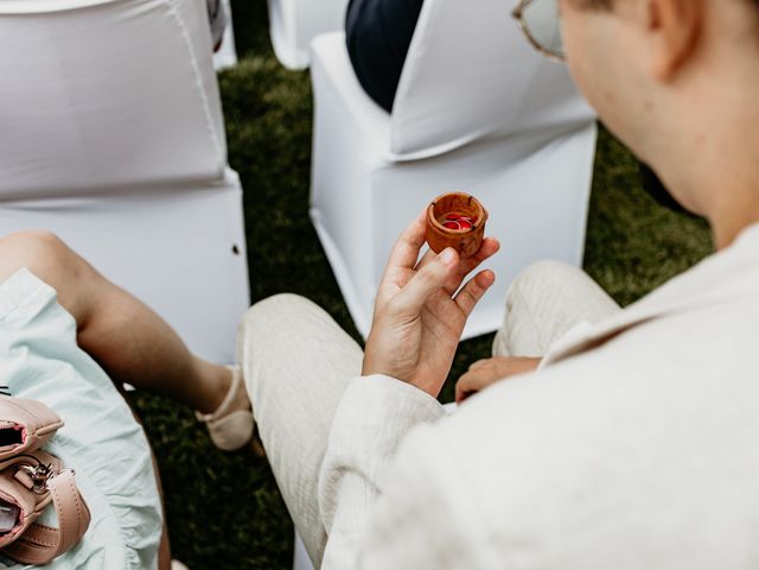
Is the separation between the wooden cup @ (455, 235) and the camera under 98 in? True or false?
True.
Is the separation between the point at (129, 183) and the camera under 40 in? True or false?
False.
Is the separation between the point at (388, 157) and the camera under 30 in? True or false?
False.
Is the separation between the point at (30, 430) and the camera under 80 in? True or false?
True.
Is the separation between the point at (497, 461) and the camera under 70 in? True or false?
True.
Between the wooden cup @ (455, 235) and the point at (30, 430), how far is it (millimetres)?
My estimate is 375 mm.
